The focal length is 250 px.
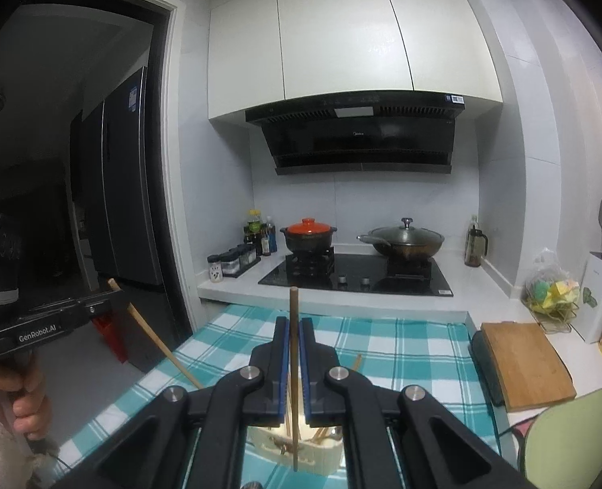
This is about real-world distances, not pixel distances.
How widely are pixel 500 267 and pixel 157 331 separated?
163.4 centimetres

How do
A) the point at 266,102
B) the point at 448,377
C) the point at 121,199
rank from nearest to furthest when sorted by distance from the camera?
the point at 448,377, the point at 266,102, the point at 121,199

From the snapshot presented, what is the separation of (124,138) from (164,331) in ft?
3.143

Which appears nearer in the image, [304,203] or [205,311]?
[205,311]

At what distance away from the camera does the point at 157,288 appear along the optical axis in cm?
98.0

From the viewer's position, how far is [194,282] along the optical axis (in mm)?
941

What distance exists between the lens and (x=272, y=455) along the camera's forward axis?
29.6 centimetres

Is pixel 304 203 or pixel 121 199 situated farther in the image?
pixel 304 203

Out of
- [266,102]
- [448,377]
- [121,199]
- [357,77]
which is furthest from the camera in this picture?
[121,199]

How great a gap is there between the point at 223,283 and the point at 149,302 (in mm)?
442

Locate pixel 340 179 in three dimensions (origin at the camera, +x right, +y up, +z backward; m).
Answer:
(0.203, 0.337, -1.234)

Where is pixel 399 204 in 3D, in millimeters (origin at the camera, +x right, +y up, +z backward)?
(498, 207, -1167)

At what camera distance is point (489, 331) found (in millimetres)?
475

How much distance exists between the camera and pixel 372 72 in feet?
2.355

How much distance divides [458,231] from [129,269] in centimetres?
171.3

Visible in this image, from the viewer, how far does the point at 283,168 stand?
1221mm

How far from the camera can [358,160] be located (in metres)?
1.088

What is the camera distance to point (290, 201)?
4.430 ft

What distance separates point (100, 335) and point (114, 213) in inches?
65.06

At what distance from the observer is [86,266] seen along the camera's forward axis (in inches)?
75.67

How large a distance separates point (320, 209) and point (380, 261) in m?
0.421

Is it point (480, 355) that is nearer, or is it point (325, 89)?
point (480, 355)

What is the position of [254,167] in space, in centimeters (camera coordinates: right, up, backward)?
(-26.3, 44.8, -136.1)
